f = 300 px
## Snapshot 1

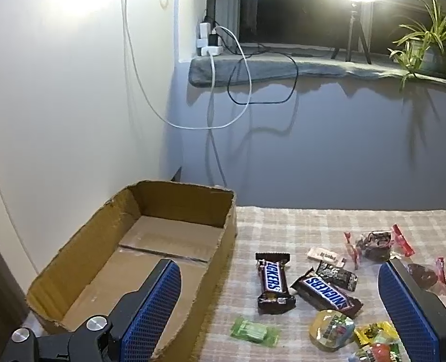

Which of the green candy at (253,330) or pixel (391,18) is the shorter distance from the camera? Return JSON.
{"result": "green candy at (253,330)"}
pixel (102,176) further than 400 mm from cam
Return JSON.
{"result": true}
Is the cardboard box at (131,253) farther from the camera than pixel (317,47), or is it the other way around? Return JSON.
{"result": "pixel (317,47)"}
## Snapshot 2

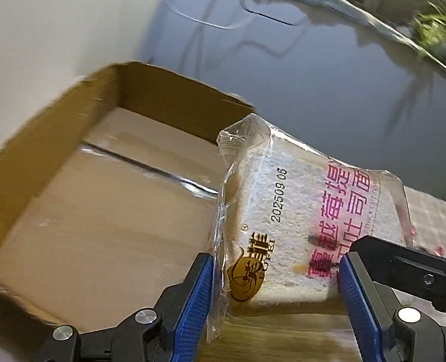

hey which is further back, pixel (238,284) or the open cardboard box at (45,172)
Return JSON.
{"result": "open cardboard box at (45,172)"}
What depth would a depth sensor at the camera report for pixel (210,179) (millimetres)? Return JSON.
{"result_mm": 294}
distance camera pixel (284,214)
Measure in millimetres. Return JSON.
{"result_mm": 113}
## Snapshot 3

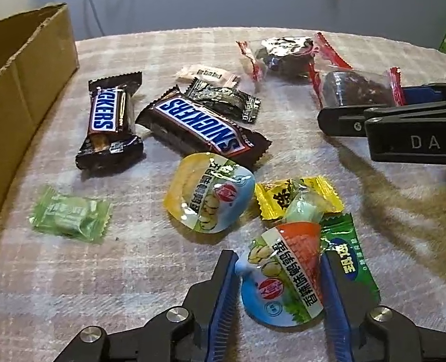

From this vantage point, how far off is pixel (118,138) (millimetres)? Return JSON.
{"result_mm": 164}
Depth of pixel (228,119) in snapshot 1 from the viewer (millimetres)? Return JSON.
{"result_mm": 836}
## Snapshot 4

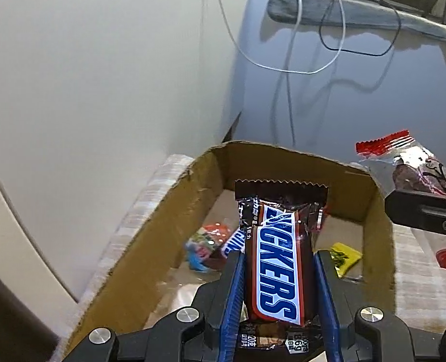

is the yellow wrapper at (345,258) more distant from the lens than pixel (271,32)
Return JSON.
{"result": false}
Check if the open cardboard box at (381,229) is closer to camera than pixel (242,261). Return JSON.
{"result": false}
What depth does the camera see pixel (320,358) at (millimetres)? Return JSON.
{"result_mm": 148}
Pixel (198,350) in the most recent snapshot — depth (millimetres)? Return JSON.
{"result_mm": 70}
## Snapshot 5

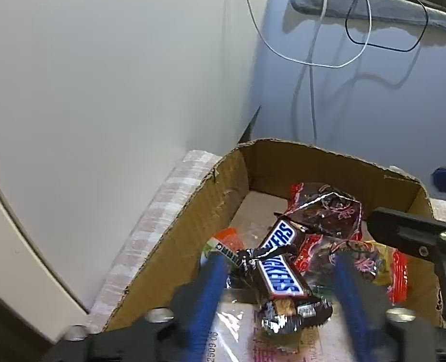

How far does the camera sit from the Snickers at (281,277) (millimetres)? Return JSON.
{"result_mm": 161}
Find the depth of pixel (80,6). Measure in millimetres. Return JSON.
{"result_mm": 146}
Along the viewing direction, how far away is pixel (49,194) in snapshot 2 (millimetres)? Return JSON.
{"result_mm": 224}
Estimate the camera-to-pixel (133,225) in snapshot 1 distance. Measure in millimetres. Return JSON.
{"result_mm": 434}
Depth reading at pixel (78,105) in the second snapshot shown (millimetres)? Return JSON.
{"result_mm": 251}
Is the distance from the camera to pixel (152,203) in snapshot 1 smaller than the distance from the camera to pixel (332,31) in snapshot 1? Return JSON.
{"result": true}
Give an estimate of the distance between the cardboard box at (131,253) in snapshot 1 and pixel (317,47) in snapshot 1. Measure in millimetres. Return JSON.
{"result_mm": 1418}
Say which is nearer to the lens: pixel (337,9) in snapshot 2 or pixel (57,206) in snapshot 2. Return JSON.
{"result": "pixel (57,206) in snapshot 2"}
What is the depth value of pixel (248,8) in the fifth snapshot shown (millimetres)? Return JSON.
{"result_mm": 440}
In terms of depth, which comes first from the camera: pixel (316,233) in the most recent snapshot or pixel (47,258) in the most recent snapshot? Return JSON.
{"result": "pixel (47,258) in the most recent snapshot"}
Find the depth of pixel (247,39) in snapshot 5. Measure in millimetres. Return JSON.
{"result_mm": 483}
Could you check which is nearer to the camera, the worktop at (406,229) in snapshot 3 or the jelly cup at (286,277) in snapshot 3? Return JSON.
{"result": "jelly cup"}
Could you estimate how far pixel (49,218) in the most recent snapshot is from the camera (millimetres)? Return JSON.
{"result_mm": 170}
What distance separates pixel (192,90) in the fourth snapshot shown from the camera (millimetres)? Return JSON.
{"result_mm": 426}
